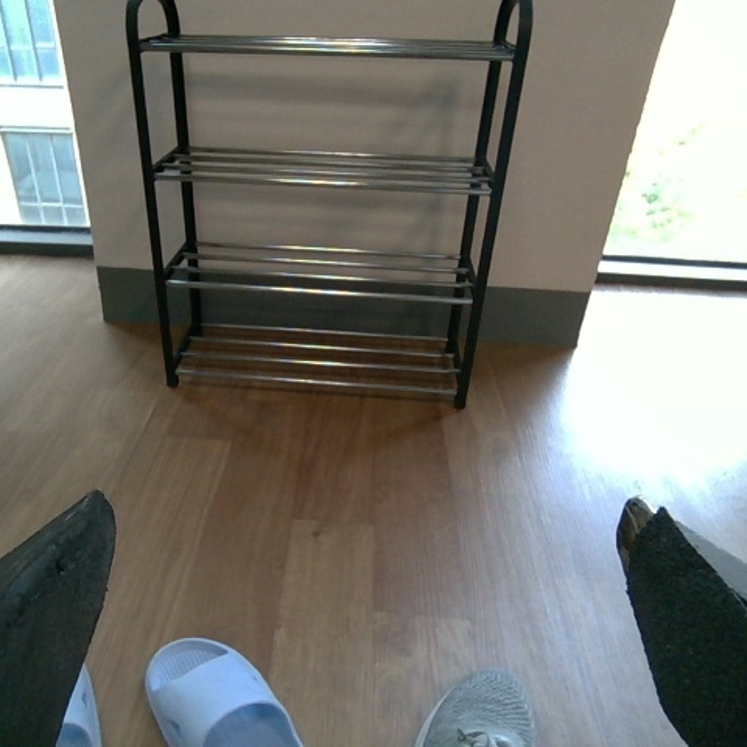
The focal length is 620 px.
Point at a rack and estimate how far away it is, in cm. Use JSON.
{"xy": [313, 357], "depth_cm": 115.3}
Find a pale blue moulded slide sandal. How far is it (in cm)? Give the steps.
Location: (209, 701)
Opposite edges: (147, 692), (271, 692)
Size in the image = 271 − 147 = 124 px
Physical size ≈ 11.9 cm
Distance from the camera = focal length × physical size ÷ size in the image = 620 × 11.9 ÷ 124 = 59.5 cm
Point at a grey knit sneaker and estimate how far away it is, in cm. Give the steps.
Location: (486, 711)
Opposite edges: (436, 708), (529, 708)
Size in the image = 529 − 436 = 93 px
Physical size ≈ 8.8 cm
Distance from the camera = focal length × physical size ÷ size in the image = 620 × 8.8 ÷ 93 = 58.7 cm
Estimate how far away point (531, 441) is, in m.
0.922
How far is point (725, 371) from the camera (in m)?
1.084
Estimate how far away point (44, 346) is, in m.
1.158
